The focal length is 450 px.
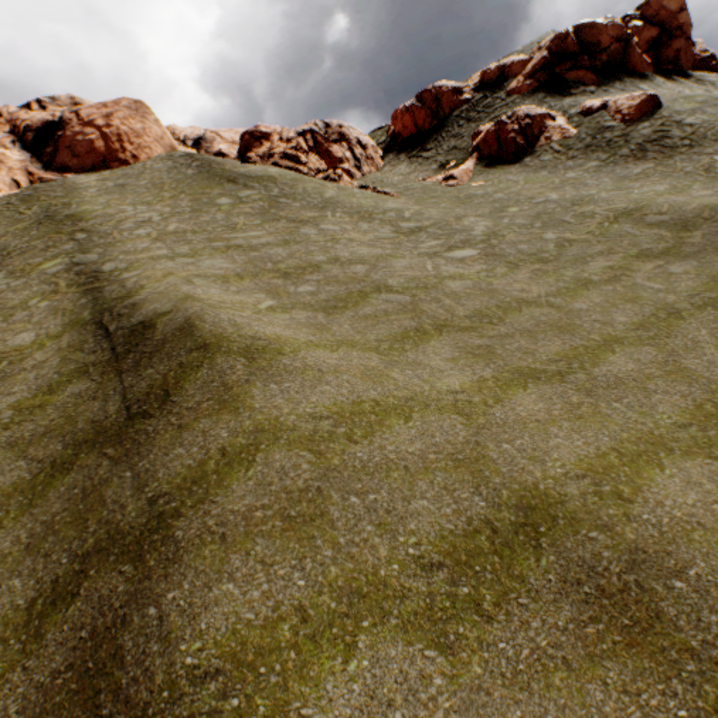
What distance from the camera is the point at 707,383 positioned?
31.3 ft

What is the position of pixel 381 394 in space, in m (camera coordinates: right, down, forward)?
(0.51, 0.76, 9.62)

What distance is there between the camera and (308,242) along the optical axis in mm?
19993

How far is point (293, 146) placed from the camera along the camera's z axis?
1310 inches

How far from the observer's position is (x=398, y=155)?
4245 cm

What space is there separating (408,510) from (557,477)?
263 centimetres

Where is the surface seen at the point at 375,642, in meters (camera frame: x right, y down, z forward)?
(0.22, 3.49, 5.49)

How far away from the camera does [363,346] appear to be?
1187cm

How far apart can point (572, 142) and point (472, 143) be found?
8.52 metres

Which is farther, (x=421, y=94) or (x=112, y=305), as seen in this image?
(x=421, y=94)

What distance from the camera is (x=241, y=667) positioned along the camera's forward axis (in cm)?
525

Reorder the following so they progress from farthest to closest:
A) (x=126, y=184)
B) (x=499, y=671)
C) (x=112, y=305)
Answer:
(x=126, y=184) > (x=112, y=305) > (x=499, y=671)

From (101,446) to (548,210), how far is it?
2145 centimetres

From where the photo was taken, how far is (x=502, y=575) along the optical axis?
6.31m

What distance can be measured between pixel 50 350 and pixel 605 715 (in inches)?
606

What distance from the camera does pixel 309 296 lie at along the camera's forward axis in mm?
15086

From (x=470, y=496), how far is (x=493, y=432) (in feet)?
5.43

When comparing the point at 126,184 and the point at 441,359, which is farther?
the point at 126,184

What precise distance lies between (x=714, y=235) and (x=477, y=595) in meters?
17.0

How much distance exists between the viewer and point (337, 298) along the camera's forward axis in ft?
49.3

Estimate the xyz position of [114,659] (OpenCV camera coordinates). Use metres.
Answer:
(-3.05, 3.77, 5.87)

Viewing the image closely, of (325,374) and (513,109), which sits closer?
(325,374)

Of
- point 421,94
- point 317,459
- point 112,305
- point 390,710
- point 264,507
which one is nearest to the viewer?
point 390,710
